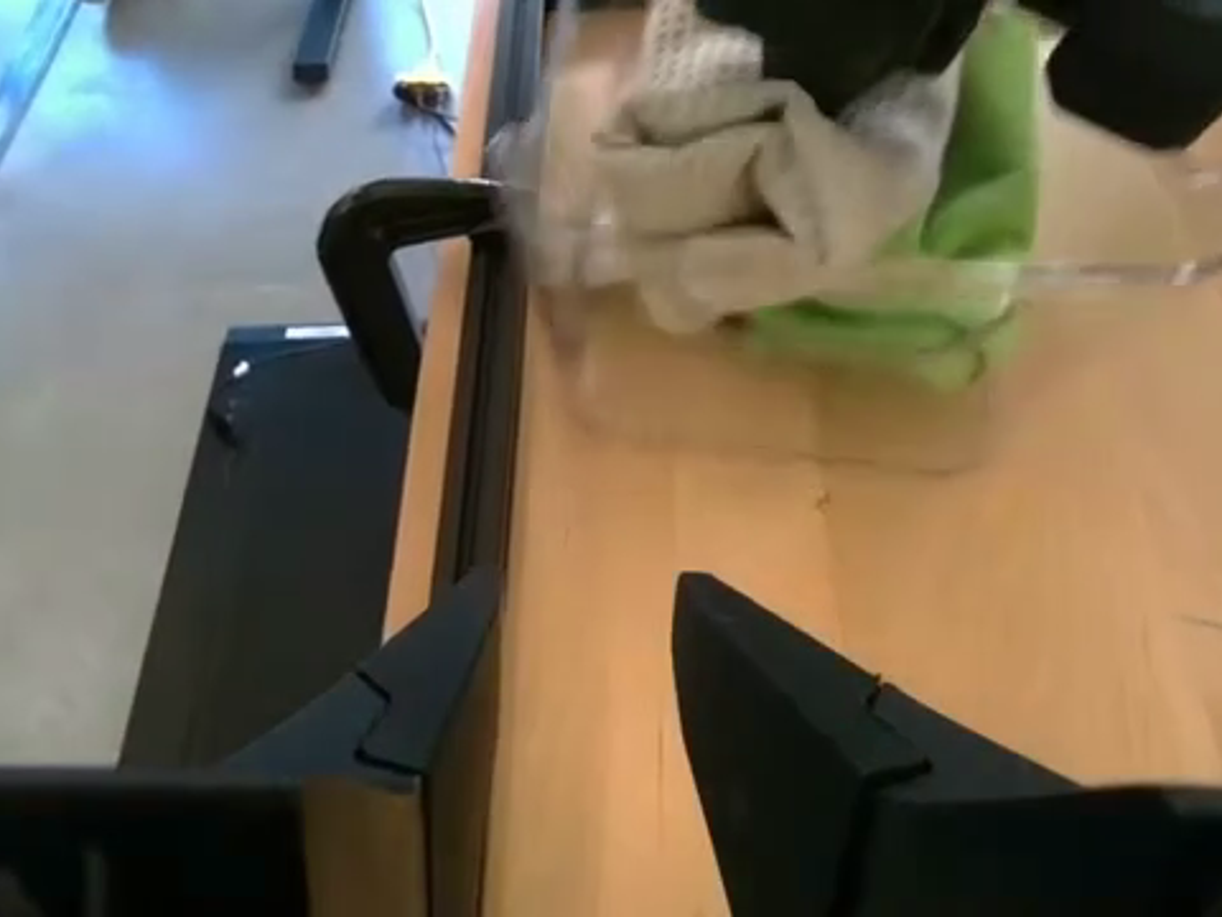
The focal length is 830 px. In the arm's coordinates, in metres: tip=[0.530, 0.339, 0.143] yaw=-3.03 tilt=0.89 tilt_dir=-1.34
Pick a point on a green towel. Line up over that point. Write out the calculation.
Green towel: at (930, 332)
Going straight down, the gripper lands at: (624, 785)
Offset right in the picture ≈ 0.103 m
Offset up in the picture ≈ 0.125 m
Picture right, in the arm's axes = (cos(yaw), sin(yaw)) = (cos(-3.03), sin(-3.03)) = (-0.994, -0.111)
Picture up, in the arm's axes = (-sin(yaw), cos(yaw)) = (0.111, -0.994)
Move = offset right * picture right + offset up * picture up = 0.103 * (-0.994, -0.111) + 0.125 * (0.111, -0.994) = (-0.089, -0.136) m
Target = tip + move = (0.530, 0.339) + (-0.089, -0.136) = (0.441, 0.203) m
Length of the move = sqrt((-0.089)^2 + (-0.136)^2) = 0.163 m
Lined up before the move (within 0.02 m)? 0.163 >= 0.02, so no
